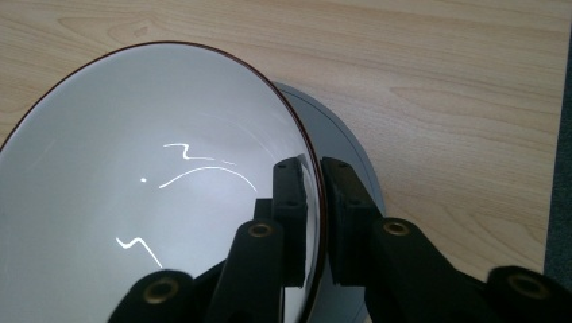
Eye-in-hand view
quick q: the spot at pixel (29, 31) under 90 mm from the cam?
No
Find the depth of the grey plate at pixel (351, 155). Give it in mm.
145 mm
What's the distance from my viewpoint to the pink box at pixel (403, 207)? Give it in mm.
No pink box in this image
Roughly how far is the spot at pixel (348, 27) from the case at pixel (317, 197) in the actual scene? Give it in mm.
Not in frame
